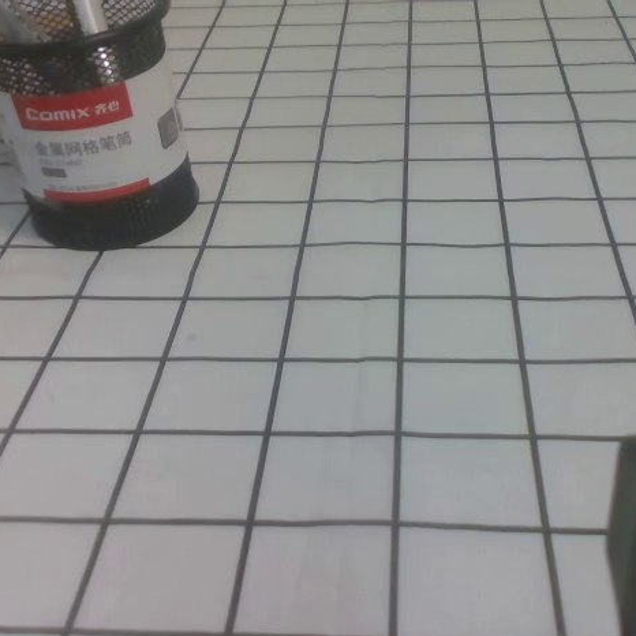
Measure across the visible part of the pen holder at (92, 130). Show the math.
Actual size: about 7.7 cm
Edges: (1, 130), (176, 104)
Size in the image = sqrt((176 - 1)^2 + (130 - 104)^2) = 177 px
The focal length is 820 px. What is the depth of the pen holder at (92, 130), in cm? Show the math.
Depth = focal length * actual size / size in the image = 820 * 7.7 / 177 = 35.7 cm
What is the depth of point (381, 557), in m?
0.260
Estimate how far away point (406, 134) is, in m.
0.468
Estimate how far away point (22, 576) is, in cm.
26.2
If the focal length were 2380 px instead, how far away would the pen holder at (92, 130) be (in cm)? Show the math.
Depth = focal length * actual size / size in the image = 2380 * 7.7 / 177 = 103.5 cm
